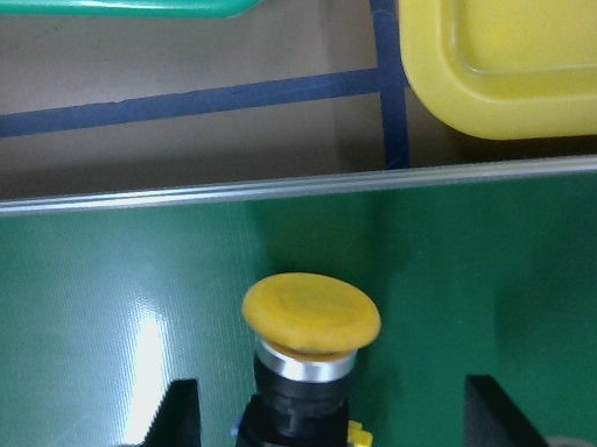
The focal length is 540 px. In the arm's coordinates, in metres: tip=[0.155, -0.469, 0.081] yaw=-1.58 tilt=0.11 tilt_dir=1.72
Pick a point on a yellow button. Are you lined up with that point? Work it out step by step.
Yellow button: at (303, 313)
Where the gripper would land: (329, 398)
Gap right in the picture ≈ -0.006 m
Gap up in the picture ≈ 0.027 m
Picture right, in the arm's axes = (cos(yaw), sin(yaw)) = (cos(-1.58), sin(-1.58)) = (-0.009, -1.000)
Picture up, in the arm's axes = (-sin(yaw), cos(yaw)) = (1.000, -0.009)
Move = gap right · picture right + gap up · picture up = -0.006 · (-0.009, -1.000) + 0.027 · (1.000, -0.009) = (0.027, 0.006) m
Goal = tip + move = (0.155, -0.469) + (0.027, 0.006) = (0.182, -0.463) m
Distance to move = √(0.027² + 0.006²) = 0.028 m
Lined up (within 0.02 m)? 0.028 ≥ 0.02, so no
